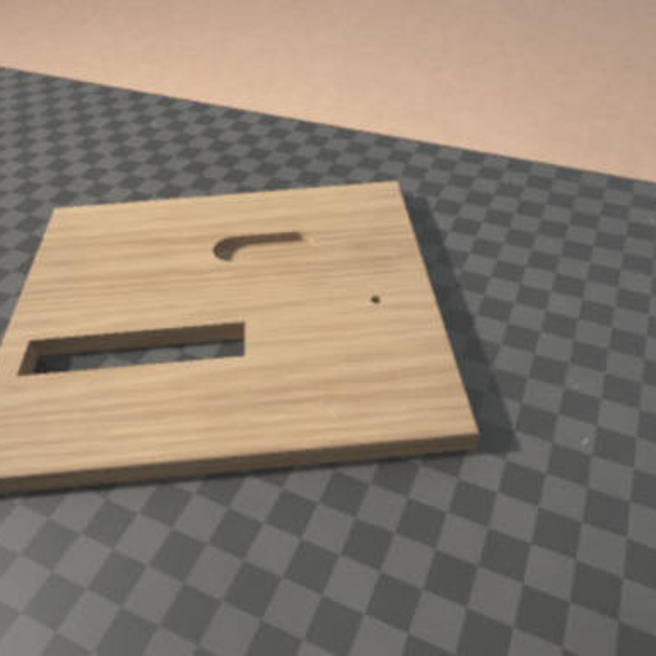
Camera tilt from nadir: 44 degrees
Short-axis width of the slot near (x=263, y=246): 0.018 metres
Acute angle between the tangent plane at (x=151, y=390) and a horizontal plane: 0 degrees
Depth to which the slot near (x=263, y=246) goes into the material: 0.005 metres
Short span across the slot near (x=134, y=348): 0.018 metres
